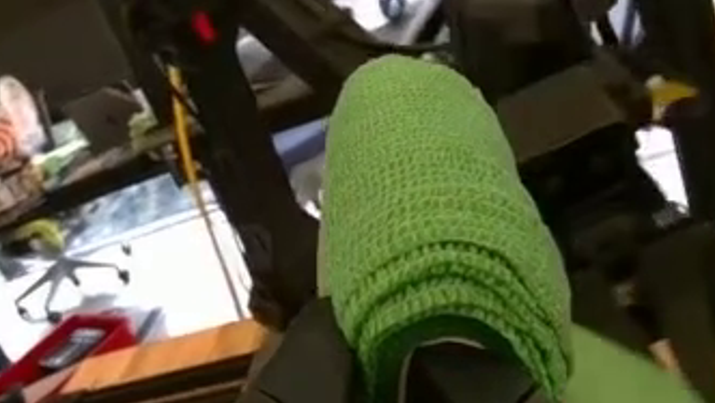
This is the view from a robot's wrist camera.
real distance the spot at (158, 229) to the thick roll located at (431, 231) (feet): 12.7
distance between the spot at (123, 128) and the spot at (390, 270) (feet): 7.6
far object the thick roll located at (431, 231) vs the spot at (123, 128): spot at (123, 128)
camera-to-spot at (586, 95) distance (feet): 1.0
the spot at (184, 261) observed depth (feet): 11.0
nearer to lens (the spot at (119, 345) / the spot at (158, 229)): spot at (119, 345)
